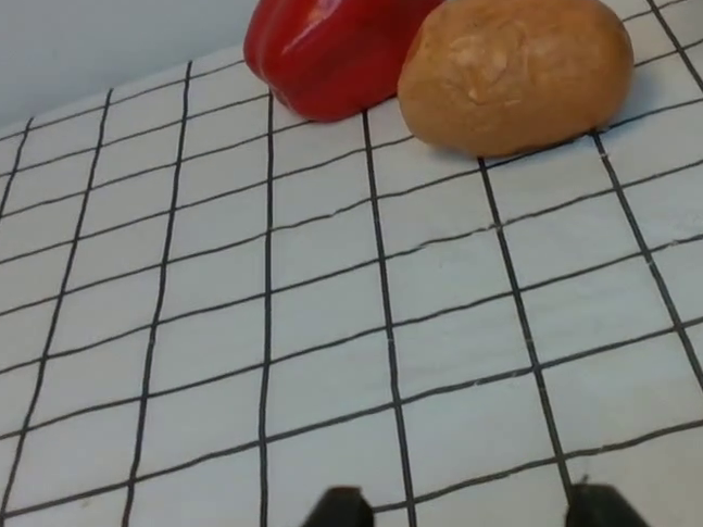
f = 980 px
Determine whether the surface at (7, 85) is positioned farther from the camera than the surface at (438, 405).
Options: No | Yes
Yes
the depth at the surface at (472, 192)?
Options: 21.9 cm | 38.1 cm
38.1 cm
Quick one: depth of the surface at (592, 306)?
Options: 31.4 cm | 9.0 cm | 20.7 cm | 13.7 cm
31.4 cm
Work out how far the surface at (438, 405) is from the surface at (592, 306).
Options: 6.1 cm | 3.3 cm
6.1 cm
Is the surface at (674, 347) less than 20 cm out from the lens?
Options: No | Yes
No
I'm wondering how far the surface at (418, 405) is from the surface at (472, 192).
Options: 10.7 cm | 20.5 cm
10.7 cm
